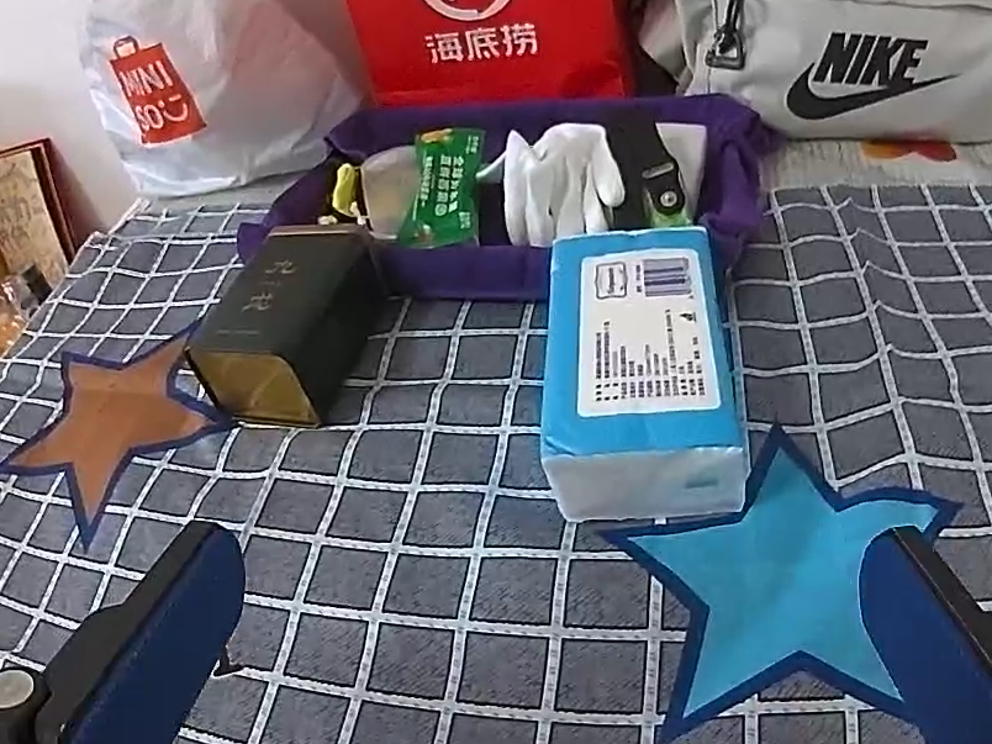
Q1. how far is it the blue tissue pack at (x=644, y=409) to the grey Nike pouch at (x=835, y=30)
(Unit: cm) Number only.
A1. 37

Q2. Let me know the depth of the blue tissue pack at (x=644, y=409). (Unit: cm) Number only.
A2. 33

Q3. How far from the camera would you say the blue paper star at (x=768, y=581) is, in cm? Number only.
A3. 31

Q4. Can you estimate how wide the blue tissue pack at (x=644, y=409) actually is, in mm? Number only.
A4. 87

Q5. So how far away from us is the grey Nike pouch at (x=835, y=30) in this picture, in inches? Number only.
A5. 21

